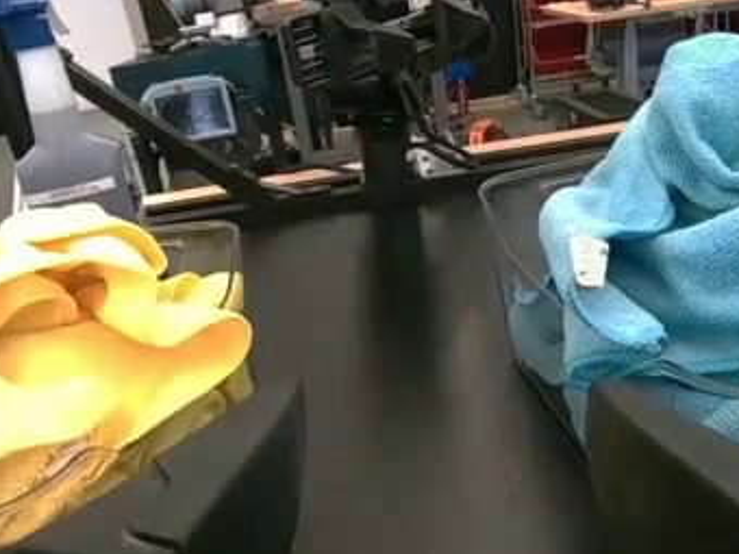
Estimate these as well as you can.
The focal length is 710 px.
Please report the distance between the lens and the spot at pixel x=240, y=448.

0.077 m

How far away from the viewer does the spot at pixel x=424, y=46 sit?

0.586 m

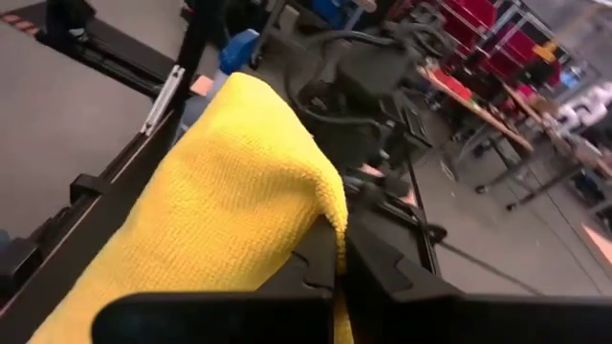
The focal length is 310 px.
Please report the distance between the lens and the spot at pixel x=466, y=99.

2.978 m

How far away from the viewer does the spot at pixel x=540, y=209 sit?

4.141 m

